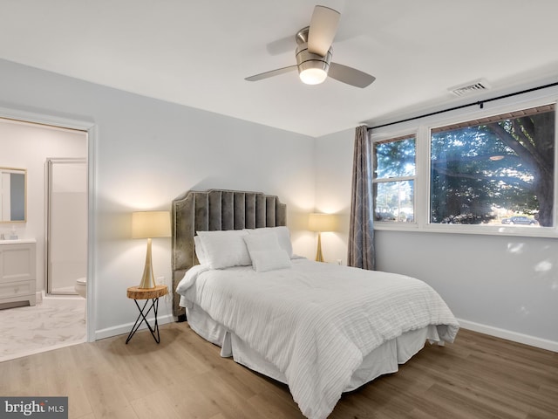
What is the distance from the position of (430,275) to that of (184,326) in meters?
2.97

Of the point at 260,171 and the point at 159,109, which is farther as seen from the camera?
the point at 260,171

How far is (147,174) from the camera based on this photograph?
3354 mm

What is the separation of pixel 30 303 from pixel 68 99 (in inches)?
114

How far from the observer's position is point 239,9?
193 centimetres

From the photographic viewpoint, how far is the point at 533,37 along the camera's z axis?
222 centimetres

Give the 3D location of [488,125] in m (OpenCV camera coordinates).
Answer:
(2.33, -0.93, 3.32)

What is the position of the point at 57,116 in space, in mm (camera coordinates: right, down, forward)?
(-2081, -871, 2805)

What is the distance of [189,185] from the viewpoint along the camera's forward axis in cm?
367

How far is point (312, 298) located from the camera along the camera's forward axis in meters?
2.16

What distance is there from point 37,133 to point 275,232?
3.81 m

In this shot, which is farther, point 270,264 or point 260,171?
point 260,171

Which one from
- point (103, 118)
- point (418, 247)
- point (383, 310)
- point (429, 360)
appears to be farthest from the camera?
point (418, 247)

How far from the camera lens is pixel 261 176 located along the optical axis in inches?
173

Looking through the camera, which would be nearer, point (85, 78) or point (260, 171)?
point (85, 78)

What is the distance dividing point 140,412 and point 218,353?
2.93ft

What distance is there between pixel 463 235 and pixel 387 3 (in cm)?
262

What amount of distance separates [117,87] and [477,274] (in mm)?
4358

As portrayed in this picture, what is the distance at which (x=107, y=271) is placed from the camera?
122 inches

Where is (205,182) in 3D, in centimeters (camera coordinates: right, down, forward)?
(-94, -34, 381)

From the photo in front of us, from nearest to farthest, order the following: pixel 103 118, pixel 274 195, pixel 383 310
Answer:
1. pixel 383 310
2. pixel 103 118
3. pixel 274 195

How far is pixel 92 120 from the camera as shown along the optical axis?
3008 mm

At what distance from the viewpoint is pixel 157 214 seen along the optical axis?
3.04 meters
